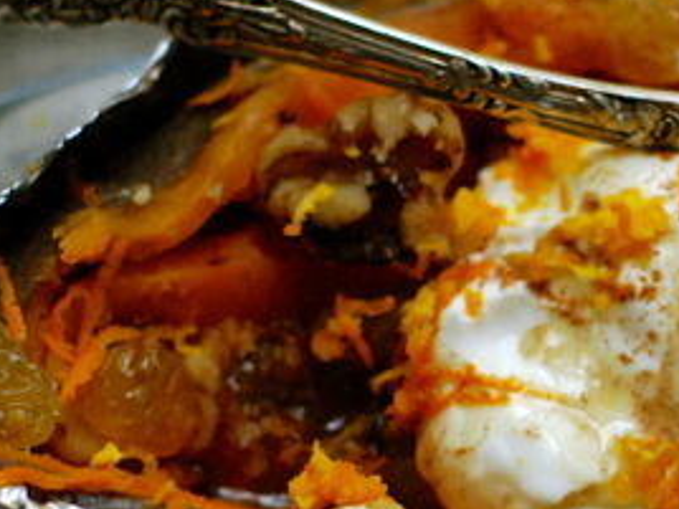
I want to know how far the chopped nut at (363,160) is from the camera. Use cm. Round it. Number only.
23

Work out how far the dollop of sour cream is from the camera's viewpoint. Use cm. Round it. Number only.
23

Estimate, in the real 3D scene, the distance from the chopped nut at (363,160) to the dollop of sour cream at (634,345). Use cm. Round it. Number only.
3

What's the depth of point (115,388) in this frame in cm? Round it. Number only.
22

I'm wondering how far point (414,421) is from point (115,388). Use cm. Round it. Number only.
3

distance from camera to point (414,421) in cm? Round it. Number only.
23

